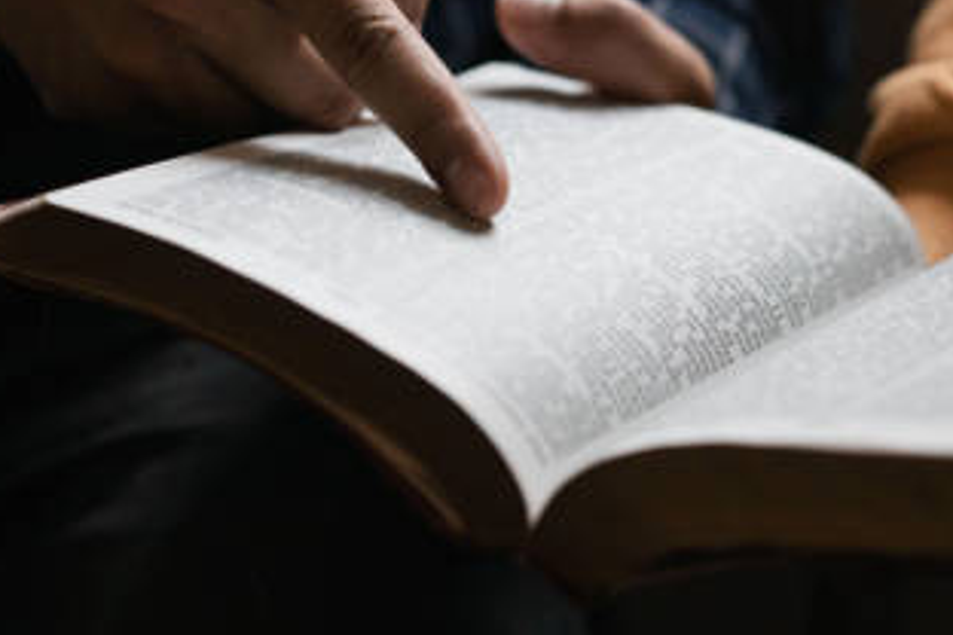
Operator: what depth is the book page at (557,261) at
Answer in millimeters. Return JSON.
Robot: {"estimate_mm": 465}
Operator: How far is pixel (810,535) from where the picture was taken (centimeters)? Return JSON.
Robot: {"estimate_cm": 40.3}
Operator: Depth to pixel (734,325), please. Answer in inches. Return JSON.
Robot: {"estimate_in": 18.5}
